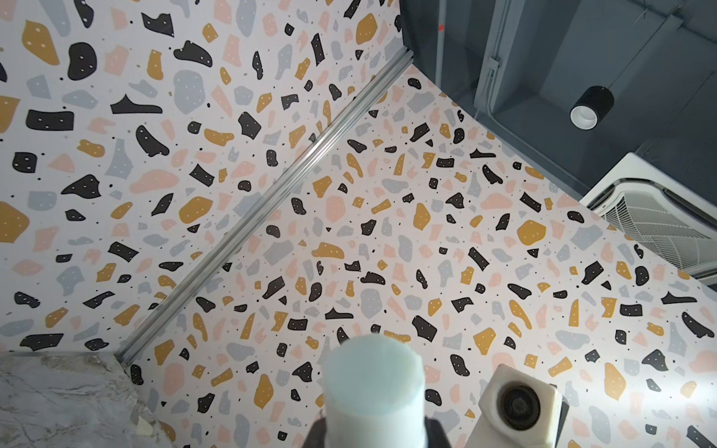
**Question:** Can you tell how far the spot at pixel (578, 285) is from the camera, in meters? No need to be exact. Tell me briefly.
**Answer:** Around 0.65m.

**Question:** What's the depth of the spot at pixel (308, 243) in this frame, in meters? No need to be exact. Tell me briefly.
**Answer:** 0.76m, roughly.

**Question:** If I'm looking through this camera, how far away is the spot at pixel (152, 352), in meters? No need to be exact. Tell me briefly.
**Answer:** I'd estimate 0.73m.

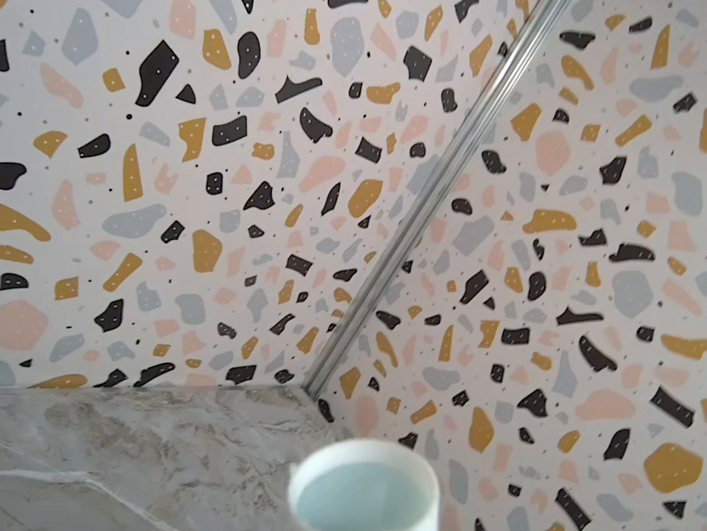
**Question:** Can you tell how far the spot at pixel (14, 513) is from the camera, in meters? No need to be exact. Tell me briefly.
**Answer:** Around 0.43m.

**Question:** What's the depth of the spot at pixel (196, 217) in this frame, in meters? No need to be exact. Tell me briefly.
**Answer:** 0.61m, roughly.

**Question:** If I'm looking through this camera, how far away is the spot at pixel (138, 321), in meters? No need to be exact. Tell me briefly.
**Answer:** I'd estimate 0.63m.

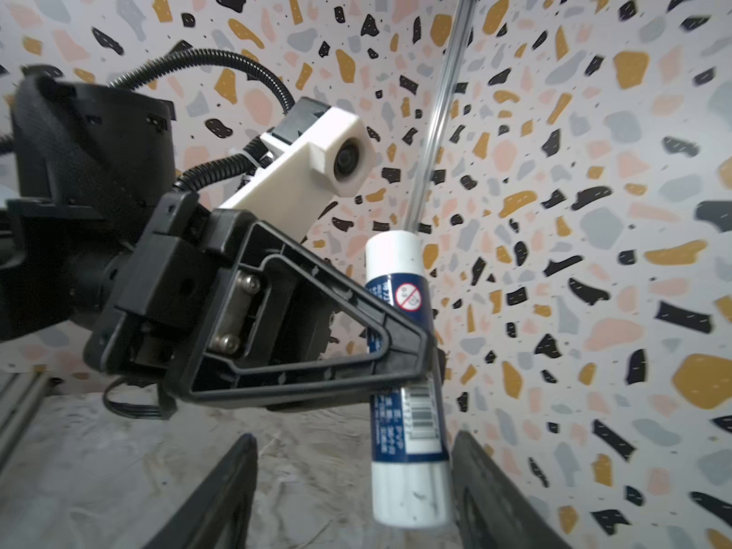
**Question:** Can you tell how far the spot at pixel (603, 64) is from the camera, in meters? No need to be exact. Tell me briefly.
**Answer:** Around 0.50m.

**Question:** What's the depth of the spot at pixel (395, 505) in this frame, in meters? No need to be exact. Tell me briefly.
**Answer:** 0.09m, roughly.

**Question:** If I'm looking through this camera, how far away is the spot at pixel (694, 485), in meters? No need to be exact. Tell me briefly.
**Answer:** I'd estimate 0.39m.

